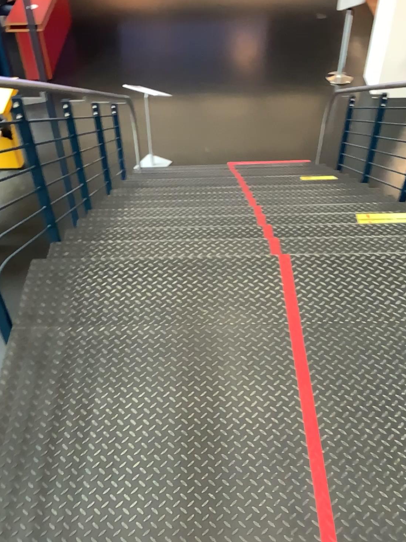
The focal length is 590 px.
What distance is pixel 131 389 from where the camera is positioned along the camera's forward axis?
221 centimetres

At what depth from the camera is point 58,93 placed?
2.96 m

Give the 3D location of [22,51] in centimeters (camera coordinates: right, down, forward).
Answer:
(-98, -119, 313)

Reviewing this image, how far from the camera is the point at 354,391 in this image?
218 centimetres

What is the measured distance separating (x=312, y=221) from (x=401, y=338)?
1294mm

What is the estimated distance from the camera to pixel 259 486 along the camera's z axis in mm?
1945

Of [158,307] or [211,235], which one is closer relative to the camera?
[158,307]

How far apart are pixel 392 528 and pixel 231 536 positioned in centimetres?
49

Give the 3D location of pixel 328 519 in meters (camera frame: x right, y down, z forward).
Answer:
(0.38, 0.76, 1.87)

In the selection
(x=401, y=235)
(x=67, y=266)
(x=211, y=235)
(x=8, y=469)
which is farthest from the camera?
(x=211, y=235)

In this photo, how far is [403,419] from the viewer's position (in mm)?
2100

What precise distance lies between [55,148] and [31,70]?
517 mm

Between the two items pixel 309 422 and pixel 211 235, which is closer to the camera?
pixel 309 422

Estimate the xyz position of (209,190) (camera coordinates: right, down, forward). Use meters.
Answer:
(0.05, -0.62, 4.58)

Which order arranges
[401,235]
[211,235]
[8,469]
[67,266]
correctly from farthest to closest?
[211,235]
[401,235]
[67,266]
[8,469]

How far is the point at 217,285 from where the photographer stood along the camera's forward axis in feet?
8.49

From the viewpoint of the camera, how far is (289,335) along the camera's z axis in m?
2.12

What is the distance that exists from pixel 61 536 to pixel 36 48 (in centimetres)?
255

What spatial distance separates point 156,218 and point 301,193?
4.28 feet

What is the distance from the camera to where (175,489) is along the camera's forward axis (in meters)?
1.94

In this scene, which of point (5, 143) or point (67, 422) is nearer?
point (67, 422)

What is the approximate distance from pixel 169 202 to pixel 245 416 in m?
2.35

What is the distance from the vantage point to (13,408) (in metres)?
2.15
